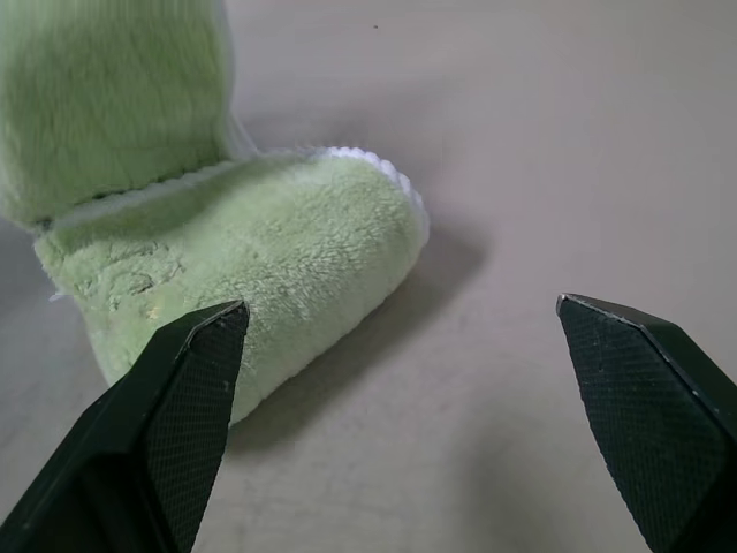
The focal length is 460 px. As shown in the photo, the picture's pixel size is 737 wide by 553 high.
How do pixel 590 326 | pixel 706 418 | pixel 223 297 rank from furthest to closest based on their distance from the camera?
1. pixel 223 297
2. pixel 590 326
3. pixel 706 418

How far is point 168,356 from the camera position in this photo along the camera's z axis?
7.0 centimetres

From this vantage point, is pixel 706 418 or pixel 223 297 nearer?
pixel 706 418

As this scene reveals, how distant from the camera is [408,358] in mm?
182

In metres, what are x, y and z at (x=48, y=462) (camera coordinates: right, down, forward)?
(-0.039, 0.023, 0.056)

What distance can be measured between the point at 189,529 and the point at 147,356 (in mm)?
27

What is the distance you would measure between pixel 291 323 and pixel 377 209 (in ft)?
0.17

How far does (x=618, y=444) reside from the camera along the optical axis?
0.256 feet

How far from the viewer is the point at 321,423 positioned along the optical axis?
0.17 metres

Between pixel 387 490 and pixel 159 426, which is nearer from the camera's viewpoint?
pixel 159 426

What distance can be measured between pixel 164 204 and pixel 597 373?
0.534 ft

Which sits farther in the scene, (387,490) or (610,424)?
(387,490)

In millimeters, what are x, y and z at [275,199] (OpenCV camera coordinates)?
(-33, -29, 174)

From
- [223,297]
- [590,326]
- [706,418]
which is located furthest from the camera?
[223,297]

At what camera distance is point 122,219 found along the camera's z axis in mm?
175

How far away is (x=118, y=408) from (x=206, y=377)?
0.059 ft

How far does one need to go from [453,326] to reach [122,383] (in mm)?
142

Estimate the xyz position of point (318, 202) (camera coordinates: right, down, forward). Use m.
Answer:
(-0.016, -0.028, 0.169)

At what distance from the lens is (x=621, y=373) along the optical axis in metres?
0.08

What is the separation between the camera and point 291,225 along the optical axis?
164 millimetres

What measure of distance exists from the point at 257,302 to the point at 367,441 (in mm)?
65

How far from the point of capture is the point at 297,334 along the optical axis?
0.499ft

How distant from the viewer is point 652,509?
7.0cm
